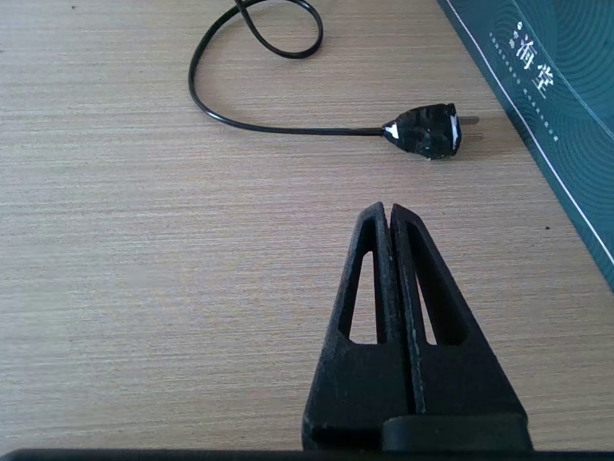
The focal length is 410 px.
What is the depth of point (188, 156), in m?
0.260
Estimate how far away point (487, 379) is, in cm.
7.2
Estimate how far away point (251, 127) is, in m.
0.267
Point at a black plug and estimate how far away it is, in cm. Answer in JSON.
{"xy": [424, 132], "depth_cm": 25.4}
